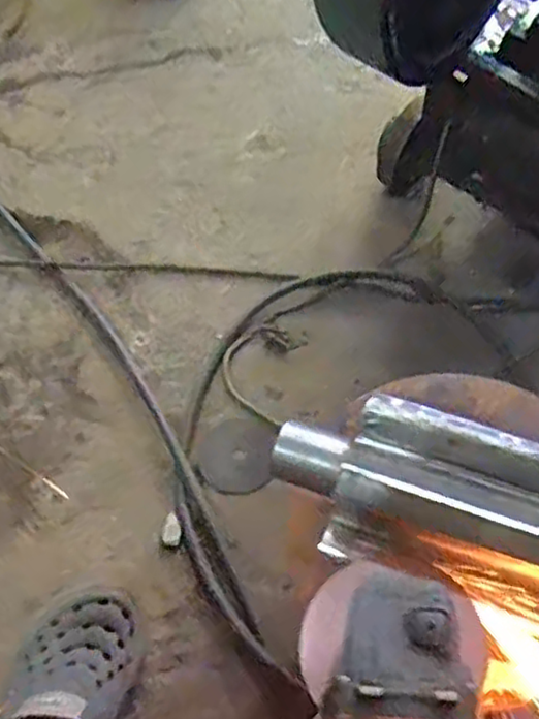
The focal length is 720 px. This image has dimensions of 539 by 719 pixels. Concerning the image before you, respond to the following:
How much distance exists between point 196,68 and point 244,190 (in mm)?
333

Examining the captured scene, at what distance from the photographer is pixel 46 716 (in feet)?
2.011

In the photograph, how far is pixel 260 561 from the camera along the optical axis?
79.6 cm

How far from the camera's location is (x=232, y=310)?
974 millimetres

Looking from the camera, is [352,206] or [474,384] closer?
[474,384]

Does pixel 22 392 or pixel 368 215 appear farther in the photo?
pixel 368 215

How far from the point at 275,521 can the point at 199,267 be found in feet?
1.287

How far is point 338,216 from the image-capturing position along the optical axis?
1077 mm

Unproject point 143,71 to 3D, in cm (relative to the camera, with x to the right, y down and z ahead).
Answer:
(-20.7, -47.8, 127.9)

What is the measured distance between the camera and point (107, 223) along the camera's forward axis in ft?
3.512

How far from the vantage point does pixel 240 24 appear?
4.387 ft

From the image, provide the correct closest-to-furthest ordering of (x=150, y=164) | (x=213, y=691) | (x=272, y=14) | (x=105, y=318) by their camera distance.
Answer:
(x=213, y=691)
(x=105, y=318)
(x=150, y=164)
(x=272, y=14)

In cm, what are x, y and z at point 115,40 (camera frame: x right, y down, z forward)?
(-25.7, -53.5, 130.2)

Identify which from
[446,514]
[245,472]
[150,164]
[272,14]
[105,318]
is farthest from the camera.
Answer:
[272,14]

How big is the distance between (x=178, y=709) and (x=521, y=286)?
70.2cm

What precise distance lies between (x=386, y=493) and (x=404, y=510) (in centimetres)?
1.5

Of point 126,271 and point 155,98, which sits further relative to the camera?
point 155,98

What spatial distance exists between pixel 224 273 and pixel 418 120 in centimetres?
33.7

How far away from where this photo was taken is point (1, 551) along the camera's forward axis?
82.4 cm

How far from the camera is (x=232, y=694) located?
73.4 cm

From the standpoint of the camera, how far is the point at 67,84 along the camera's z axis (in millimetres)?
1197

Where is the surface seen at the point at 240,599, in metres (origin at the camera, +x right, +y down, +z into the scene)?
(-0.032, 0.265, 0.781)

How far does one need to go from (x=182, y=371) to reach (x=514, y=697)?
1.992ft
